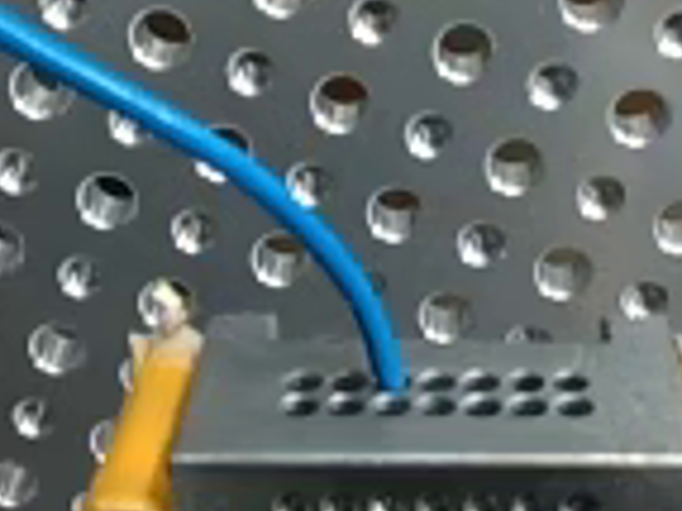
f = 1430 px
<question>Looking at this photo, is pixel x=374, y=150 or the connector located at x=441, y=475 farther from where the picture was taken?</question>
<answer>Looks like pixel x=374, y=150.</answer>
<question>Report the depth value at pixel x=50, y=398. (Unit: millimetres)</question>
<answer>I'd estimate 241 millimetres.</answer>
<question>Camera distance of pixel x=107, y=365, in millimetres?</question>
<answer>About 237 millimetres.</answer>
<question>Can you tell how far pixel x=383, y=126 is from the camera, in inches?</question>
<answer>The camera is 8.5 inches from pixel x=383, y=126.</answer>
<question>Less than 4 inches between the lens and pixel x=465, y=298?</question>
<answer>No</answer>
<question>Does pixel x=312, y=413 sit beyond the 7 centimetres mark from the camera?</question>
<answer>Yes</answer>
